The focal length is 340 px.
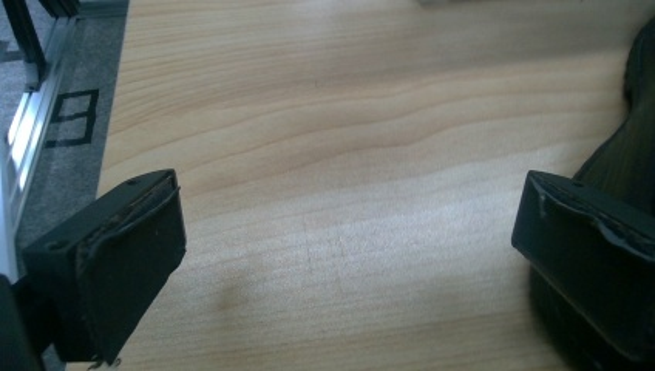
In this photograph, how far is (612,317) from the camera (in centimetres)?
6.5

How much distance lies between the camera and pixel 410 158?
0.471 ft

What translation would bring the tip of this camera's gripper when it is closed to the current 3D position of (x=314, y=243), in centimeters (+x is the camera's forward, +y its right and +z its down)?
(1.8, -1.0, 2.6)

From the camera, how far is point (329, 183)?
138 mm

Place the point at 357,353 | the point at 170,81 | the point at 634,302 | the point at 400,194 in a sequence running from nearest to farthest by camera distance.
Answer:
the point at 634,302
the point at 357,353
the point at 400,194
the point at 170,81

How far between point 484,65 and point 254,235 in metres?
0.141

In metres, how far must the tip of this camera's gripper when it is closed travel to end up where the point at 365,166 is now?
0.036

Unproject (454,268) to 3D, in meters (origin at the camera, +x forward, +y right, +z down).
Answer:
(0.122, 0.046, 0.030)

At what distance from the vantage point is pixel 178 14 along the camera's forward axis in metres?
0.186

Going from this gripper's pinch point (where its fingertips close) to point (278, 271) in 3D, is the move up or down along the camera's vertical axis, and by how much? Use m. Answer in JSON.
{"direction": "down", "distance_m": 0.035}

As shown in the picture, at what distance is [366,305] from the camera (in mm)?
116

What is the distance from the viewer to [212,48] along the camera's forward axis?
17.3cm

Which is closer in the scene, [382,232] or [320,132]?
[382,232]

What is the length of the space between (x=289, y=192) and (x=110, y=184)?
0.073m

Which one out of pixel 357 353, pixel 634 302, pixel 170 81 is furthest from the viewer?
pixel 170 81

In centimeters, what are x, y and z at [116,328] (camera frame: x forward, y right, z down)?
(6.3, -4.0, 2.7)

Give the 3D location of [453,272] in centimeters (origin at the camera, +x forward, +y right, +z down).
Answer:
(12.1, 4.6, 3.1)

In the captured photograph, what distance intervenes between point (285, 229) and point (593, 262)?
93 millimetres

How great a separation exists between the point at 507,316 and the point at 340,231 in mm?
65

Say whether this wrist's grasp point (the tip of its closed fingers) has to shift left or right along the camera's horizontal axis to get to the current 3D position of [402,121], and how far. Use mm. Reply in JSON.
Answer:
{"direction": "right", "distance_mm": 29}

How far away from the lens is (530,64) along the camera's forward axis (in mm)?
171

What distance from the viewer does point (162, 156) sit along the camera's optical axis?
143 mm

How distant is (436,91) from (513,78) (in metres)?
0.041

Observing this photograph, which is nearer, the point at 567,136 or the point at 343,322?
the point at 343,322

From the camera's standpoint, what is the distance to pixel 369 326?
0.112 meters

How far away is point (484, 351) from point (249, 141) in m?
0.119

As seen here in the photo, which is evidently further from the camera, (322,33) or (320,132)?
(322,33)
